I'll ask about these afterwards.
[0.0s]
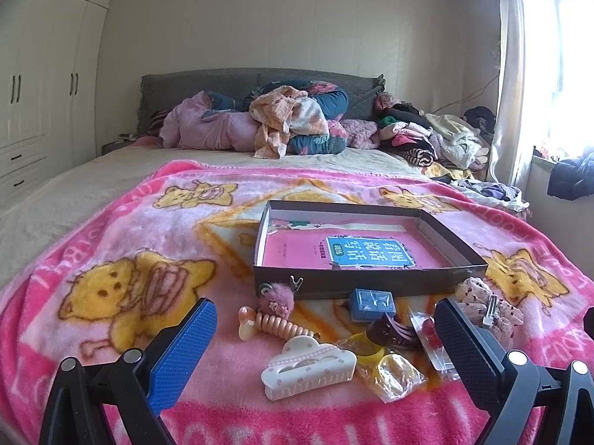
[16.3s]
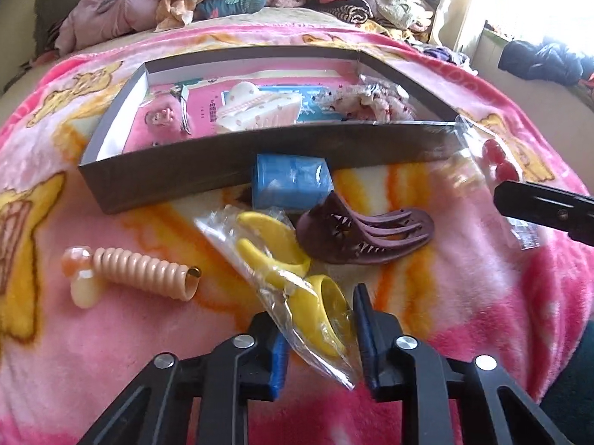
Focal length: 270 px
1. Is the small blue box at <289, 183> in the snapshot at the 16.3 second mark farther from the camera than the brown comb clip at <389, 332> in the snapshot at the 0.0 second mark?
No
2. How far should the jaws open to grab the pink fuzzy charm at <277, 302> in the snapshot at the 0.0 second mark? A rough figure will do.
3 cm
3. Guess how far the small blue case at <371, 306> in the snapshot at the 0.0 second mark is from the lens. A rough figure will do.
25 cm
